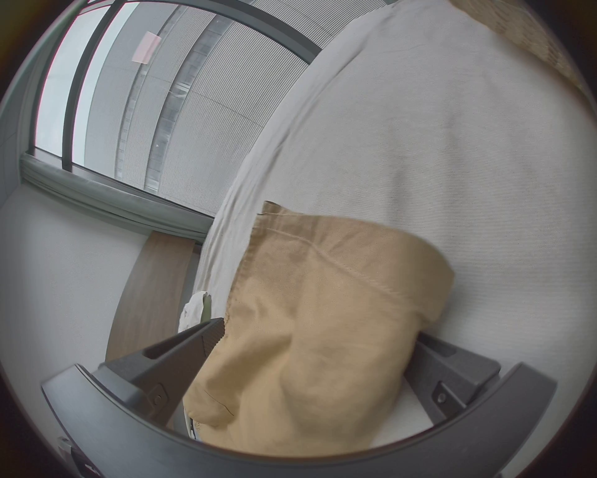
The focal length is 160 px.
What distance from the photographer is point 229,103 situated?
0.746 m

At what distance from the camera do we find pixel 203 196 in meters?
1.113

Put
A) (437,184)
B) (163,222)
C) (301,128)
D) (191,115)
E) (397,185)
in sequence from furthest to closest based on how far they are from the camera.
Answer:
(163,222) → (191,115) → (301,128) → (397,185) → (437,184)

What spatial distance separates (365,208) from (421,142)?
0.192 feet

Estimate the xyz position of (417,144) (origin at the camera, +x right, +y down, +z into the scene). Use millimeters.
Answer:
(77, -61, 79)

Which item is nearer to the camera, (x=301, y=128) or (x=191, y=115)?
(x=301, y=128)

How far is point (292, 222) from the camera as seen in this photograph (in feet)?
0.542

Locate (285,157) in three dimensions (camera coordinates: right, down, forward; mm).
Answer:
(-21, -146, 264)

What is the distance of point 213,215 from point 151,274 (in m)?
0.657

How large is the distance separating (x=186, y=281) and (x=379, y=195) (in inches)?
53.00

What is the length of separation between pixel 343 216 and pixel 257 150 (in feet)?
1.978

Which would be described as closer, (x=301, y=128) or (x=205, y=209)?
(x=301, y=128)

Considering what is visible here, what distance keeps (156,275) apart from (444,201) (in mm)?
1342

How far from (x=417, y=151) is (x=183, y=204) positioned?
4.753 feet

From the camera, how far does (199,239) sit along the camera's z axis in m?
1.236

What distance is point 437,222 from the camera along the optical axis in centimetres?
6.3

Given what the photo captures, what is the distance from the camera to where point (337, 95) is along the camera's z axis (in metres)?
0.188

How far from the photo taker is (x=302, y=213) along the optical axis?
0.166 metres

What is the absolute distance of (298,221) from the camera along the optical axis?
15.7 cm

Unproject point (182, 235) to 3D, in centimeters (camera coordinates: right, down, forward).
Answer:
(-94.9, -4.1, 115.1)

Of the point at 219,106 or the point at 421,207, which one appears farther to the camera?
the point at 219,106

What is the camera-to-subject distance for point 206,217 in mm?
1167

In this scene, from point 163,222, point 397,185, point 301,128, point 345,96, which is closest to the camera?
point 397,185
